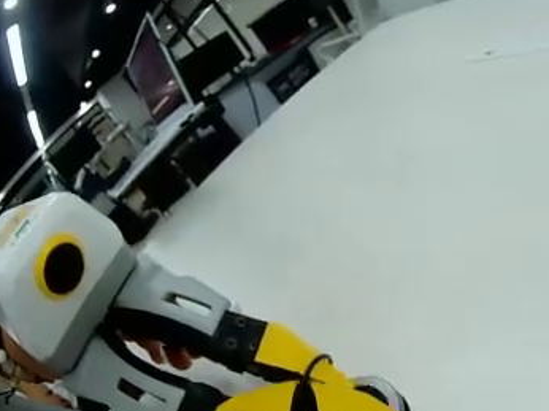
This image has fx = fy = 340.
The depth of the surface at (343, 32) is 2.16 meters.
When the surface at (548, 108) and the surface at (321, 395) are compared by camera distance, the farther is the surface at (548, 108).
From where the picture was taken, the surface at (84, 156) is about 3.19 meters away.
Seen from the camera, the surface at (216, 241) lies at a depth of 0.39 meters.
